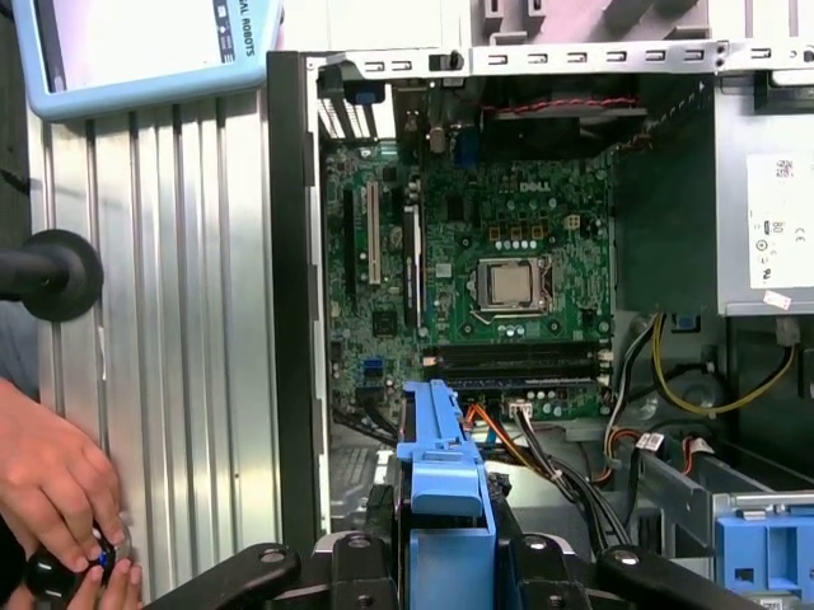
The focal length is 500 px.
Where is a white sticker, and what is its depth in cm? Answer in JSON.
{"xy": [781, 178], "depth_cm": 29.1}
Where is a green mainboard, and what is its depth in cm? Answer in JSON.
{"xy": [522, 210], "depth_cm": 43.2}
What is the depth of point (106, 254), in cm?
45.4
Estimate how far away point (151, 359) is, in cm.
45.6
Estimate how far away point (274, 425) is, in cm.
45.3
